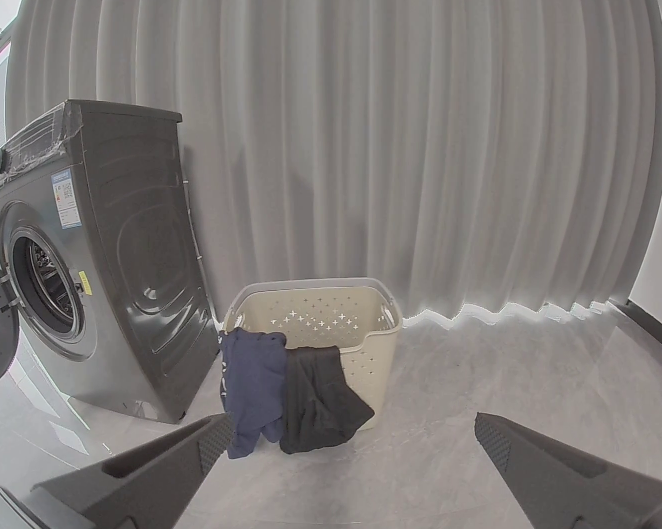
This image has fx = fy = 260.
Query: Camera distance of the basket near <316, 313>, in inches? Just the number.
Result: 28.6
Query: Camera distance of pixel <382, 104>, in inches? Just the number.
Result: 29.9
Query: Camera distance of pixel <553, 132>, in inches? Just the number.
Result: 30.0
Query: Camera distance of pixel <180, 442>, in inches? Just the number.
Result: 2.5
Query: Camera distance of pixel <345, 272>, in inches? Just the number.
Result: 40.0
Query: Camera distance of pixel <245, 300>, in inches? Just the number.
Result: 25.6
